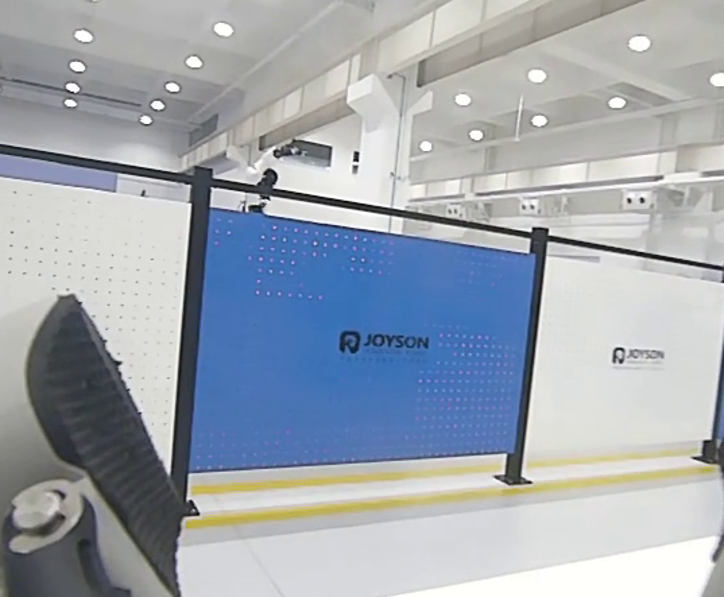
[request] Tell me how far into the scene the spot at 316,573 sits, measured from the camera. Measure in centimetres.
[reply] approx. 184.9 centimetres
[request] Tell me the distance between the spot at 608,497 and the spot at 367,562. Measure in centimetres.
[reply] approx. 129.7 centimetres
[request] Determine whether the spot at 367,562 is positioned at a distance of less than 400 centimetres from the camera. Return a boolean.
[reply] true
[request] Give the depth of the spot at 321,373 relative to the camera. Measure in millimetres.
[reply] approx. 2444 millimetres
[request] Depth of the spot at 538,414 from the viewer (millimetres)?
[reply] approx. 2936 millimetres
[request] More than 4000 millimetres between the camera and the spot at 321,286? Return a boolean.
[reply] false
